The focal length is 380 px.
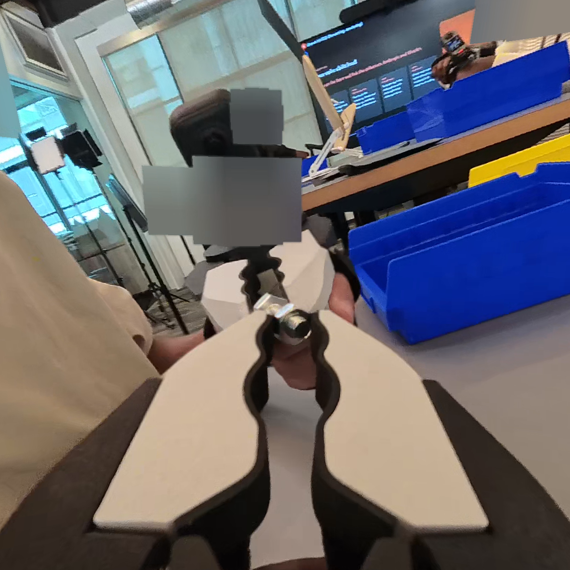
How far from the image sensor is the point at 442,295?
1.257 feet

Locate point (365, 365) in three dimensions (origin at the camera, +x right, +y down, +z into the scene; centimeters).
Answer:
(2.1, 2.2, 9.7)

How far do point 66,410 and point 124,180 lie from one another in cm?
496.6

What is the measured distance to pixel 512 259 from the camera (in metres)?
0.373

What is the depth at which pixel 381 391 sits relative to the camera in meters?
0.087

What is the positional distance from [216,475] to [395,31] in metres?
4.324

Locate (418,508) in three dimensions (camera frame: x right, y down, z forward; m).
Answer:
(0.023, 0.039, 0.059)

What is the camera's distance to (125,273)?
4.566 meters

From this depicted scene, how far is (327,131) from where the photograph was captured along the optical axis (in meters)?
3.811

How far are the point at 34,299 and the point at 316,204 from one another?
2.004 feet

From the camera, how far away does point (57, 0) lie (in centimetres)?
419.8

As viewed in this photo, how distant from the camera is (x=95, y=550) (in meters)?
0.054

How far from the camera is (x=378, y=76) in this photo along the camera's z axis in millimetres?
3758

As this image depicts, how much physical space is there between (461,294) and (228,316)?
0.296 metres

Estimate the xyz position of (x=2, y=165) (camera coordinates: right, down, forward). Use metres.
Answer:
(-2.902, -1.153, 4.271)

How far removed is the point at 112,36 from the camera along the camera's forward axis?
4.461m
